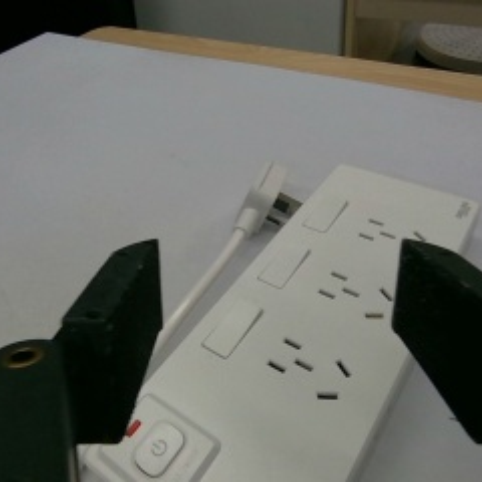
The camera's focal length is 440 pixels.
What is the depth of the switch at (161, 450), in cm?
16.8
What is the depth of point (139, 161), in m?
0.35
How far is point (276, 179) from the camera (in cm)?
25.6
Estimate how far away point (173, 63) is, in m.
0.49
